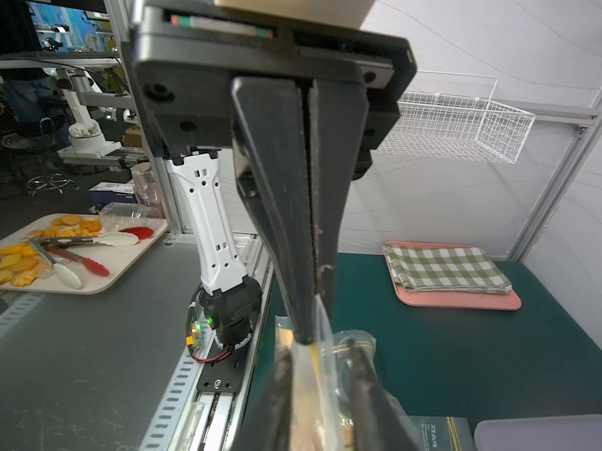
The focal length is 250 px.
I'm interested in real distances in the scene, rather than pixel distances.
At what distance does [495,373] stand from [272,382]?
0.599 meters

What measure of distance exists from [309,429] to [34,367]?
61.5 cm

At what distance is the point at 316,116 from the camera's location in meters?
0.085

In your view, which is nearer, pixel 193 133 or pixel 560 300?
pixel 193 133

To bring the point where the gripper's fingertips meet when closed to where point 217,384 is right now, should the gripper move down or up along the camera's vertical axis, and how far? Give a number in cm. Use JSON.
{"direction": "down", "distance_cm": 20.0}

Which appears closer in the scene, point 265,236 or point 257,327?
point 265,236

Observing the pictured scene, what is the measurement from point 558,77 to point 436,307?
0.565m

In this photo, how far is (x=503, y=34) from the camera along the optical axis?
0.493m

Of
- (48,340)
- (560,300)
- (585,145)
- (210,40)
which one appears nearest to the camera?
(210,40)

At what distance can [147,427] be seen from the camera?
0.401m

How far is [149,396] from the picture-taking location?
43.4 cm

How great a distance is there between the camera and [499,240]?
74.9 centimetres

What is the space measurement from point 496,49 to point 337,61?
654 millimetres

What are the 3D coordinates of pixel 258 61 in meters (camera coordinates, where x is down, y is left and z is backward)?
(-0.050, 0.014, -0.082)

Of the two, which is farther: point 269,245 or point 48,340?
point 48,340

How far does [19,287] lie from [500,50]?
1.128 metres

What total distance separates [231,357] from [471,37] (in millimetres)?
763

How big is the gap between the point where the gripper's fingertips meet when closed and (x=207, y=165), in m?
0.328

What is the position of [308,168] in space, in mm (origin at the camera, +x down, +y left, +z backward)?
(-19, -3, -88)

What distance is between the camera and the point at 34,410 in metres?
0.418

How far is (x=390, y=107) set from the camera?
0.343ft

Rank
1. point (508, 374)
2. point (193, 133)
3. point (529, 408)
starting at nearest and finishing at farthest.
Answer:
point (193, 133)
point (529, 408)
point (508, 374)

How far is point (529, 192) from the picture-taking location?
26.37 inches

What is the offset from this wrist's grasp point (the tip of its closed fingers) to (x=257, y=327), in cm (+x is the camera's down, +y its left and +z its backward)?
(14.8, 9.4, -43.8)

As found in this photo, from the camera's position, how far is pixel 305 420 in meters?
0.082

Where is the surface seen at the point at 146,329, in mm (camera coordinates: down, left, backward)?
(191, 302, -529)

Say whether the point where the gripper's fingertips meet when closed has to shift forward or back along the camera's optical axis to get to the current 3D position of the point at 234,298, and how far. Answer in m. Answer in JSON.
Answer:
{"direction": "forward", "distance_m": 0.316}
